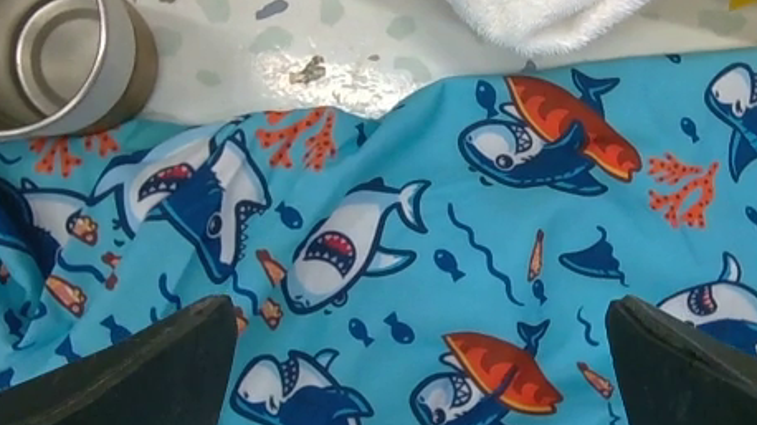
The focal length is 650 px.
### The metallic cup: nearer than 5.5 in to the end effector's fingertips?
no

### Forward distance along the tool axis, fingertips to the blue fish cloth at (x=423, y=260), in inches?
3.7 in

